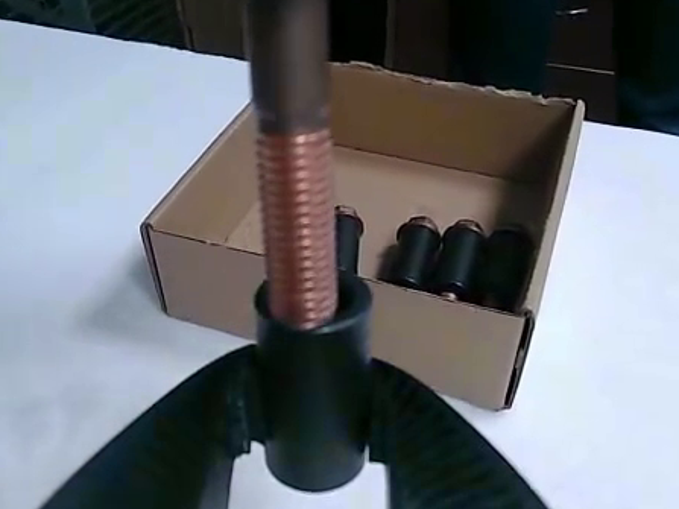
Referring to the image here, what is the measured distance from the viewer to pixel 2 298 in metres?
0.308

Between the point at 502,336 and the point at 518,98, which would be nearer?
the point at 502,336

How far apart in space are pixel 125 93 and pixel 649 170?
32.5cm

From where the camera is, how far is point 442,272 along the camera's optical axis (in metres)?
0.292

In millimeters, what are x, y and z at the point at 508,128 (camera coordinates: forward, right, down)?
(351, 86, -64)

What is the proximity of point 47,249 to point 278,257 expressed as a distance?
262mm

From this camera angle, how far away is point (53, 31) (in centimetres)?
53.2

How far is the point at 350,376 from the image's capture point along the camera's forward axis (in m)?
0.117

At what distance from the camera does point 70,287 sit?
313 millimetres

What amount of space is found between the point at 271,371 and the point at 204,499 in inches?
1.16

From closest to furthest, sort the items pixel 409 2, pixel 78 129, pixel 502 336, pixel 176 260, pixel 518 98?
pixel 502 336
pixel 176 260
pixel 518 98
pixel 78 129
pixel 409 2

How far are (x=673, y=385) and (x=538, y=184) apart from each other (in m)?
0.132

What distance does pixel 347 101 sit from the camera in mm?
376

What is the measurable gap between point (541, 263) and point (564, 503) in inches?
3.24

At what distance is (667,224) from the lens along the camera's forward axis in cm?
34.3

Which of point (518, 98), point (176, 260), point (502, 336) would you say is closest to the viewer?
point (502, 336)

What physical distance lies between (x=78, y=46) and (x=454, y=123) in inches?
12.00

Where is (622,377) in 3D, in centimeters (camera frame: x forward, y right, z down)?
(27.0, 11.1, 4.9)

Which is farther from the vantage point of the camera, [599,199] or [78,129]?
[78,129]

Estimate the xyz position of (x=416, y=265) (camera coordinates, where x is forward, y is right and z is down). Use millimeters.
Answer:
(296, 34, 5)

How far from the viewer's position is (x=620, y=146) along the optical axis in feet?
1.305

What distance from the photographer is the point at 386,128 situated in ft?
1.238
